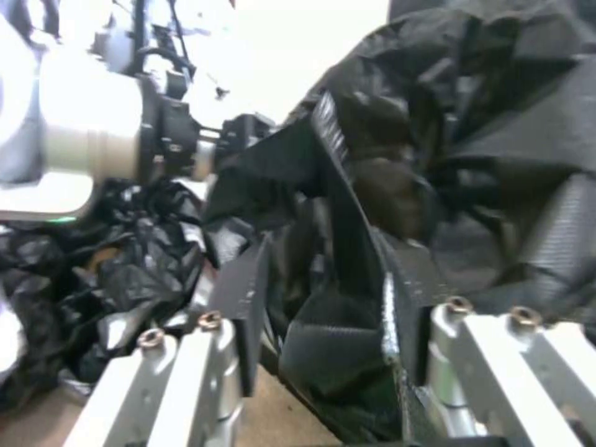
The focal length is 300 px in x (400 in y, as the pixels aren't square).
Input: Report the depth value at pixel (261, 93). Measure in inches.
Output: 27.5in.
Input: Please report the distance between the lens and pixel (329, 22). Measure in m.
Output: 0.550m.
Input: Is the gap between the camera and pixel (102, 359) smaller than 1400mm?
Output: Yes.
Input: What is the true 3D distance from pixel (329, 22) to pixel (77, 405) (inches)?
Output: 27.1in.
